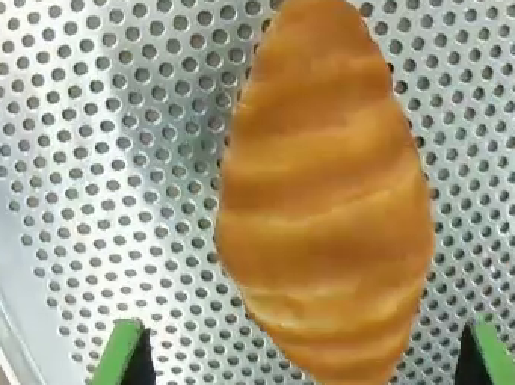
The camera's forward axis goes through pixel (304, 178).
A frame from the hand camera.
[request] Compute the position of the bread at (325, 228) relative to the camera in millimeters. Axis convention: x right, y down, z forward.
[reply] (6, 14, 151)
